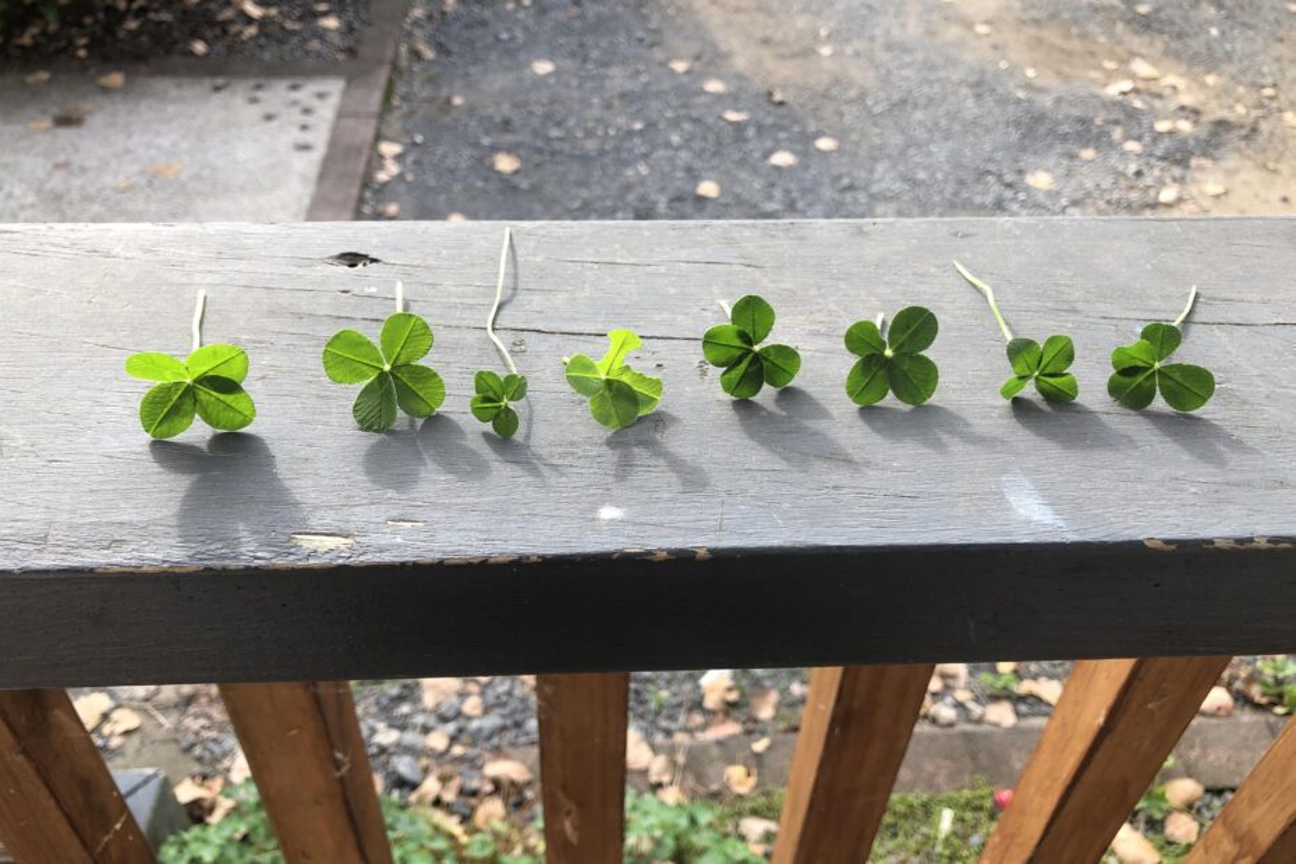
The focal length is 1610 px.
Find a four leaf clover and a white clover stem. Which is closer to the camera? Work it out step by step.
Four leaf clover: at (194, 390), depth ≈ 54.6 cm
White clover stem: at (498, 300), depth ≈ 60.9 cm
Compare the depths: 54.6 < 60.9
Answer: four leaf clover
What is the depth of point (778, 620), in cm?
56.0
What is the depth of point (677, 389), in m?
0.583
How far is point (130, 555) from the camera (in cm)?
52.3
